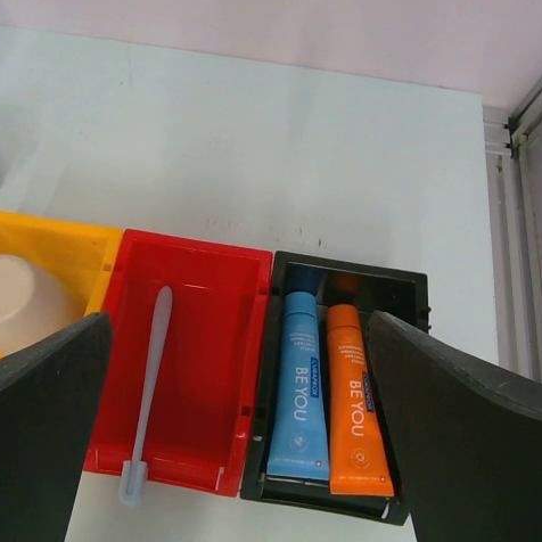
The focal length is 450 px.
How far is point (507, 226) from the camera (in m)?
0.473
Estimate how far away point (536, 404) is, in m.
0.072
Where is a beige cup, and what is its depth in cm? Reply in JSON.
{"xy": [13, 303], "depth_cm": 30.0}
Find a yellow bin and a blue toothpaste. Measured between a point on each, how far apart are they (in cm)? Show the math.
Yellow bin: pixel (79, 252), depth ≈ 38.0 cm
Blue toothpaste: pixel (298, 448), depth ≈ 32.3 cm
Gap across the image ≈ 23.1 cm
Depth gap = 38.0 - 32.3 = 5.7 cm
Straight-line distance = √(gap across the image² + depth gap²) = √(23.1² + 5.7²) = 23.8 cm
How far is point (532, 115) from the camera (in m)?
0.518
